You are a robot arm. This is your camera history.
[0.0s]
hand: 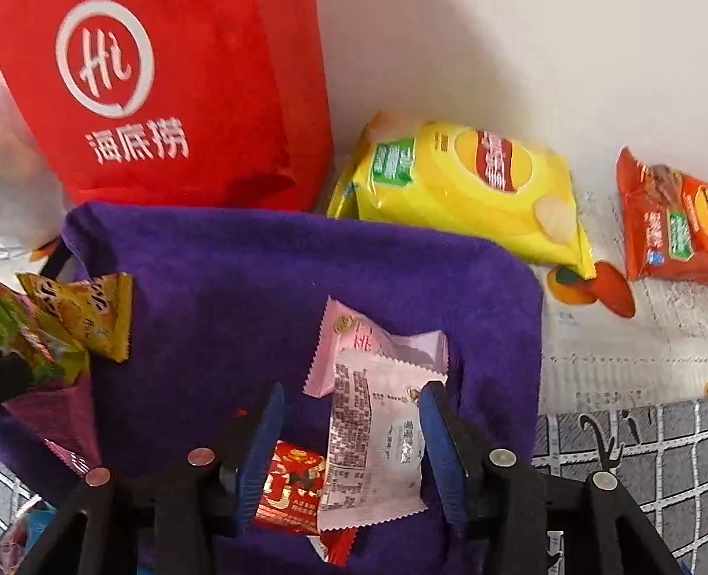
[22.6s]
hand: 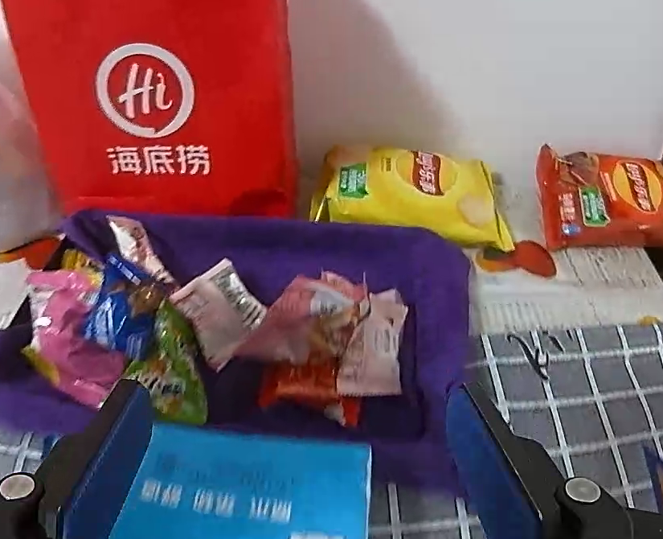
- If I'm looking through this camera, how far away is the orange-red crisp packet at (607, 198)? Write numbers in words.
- Four hundred seventy-seven millimetres
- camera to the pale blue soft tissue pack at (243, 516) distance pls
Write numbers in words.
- Two hundred twenty-seven millimetres
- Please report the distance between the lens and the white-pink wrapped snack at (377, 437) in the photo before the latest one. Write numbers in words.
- One hundred forty-three millimetres
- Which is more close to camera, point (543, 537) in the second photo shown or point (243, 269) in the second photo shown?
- Point (543, 537) in the second photo shown
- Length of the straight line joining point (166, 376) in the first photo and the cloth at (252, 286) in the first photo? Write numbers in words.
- Eighty-two millimetres
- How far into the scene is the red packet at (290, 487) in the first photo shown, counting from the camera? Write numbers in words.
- One hundred thirty-six millimetres
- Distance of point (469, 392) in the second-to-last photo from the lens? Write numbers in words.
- One hundred sixty-nine millimetres
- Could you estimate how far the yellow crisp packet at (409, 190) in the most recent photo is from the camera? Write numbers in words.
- Four hundred sixty-eight millimetres
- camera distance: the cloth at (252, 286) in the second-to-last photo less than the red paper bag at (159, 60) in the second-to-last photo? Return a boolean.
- False
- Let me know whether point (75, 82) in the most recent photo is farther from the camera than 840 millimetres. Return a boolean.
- False
